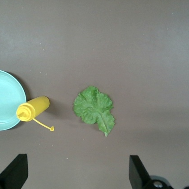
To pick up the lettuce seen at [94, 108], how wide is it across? 14.7 cm
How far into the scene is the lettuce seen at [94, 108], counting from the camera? 55.3 cm
